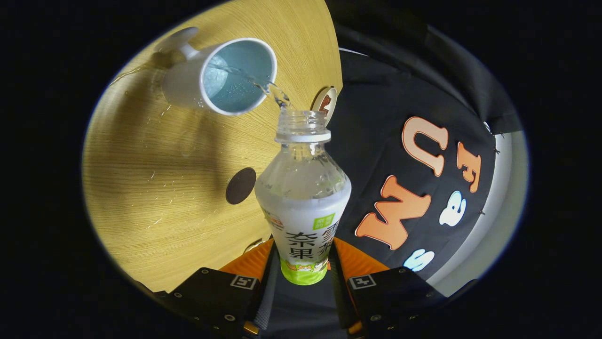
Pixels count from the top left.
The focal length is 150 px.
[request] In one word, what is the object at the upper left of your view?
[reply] Cup
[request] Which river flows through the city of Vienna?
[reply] The Danube
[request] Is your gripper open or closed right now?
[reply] It is partly closed, with its jaws on either side of the bottle.
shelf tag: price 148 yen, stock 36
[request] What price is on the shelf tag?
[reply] The price on the shelf tag is 148 yen.
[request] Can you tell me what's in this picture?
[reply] A wrist camera view shows a gripper at a clear bottle with a white and green label while liquid pours between it and a white cup with a light blue inside, with a wooden surface on the left and large letters on a black background on the right.
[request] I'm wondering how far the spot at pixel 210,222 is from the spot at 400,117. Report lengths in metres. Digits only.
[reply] 0.933
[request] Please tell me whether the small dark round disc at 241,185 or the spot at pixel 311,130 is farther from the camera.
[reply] small dark round disc at 241,185
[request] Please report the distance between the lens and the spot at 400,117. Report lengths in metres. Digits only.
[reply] 0.646
